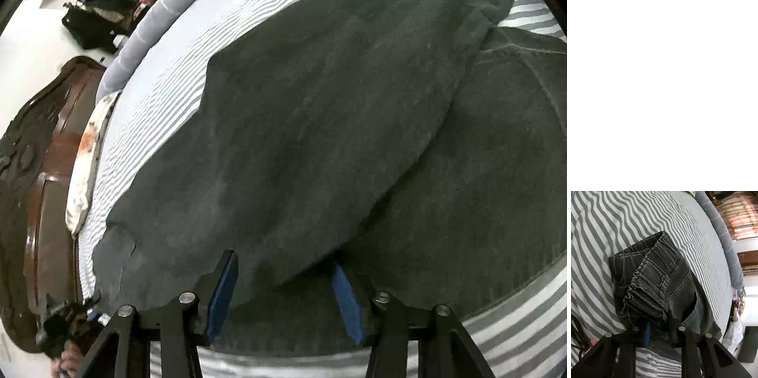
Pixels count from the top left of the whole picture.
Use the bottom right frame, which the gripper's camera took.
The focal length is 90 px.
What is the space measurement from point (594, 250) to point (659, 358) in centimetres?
24.7

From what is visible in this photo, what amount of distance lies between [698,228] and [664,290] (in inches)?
13.60

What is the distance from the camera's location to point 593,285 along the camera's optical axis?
3.30 inches

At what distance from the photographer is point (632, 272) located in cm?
10.0

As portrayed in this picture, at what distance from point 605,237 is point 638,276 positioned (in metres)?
0.080

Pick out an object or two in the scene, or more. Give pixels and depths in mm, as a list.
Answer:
- pants [656, 280]: 101 mm
- striped bed [600, 234]: 85 mm

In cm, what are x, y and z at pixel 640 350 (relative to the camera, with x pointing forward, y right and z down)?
(12.1, -4.0, 11.7)

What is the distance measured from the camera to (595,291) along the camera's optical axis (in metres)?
0.086

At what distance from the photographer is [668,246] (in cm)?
11.7

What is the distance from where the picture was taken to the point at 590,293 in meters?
0.081

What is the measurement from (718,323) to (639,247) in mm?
547

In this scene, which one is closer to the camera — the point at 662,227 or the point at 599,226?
the point at 599,226

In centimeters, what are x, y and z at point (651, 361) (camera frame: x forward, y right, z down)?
(13.1, -2.4, 16.1)

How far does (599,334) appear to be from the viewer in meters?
0.081

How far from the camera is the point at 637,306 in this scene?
0.274 ft

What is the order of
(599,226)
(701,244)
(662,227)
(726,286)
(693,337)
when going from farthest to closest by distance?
1. (726,286)
2. (701,244)
3. (662,227)
4. (599,226)
5. (693,337)

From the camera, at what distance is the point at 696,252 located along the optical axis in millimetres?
249

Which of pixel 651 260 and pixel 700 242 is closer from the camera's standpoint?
pixel 651 260
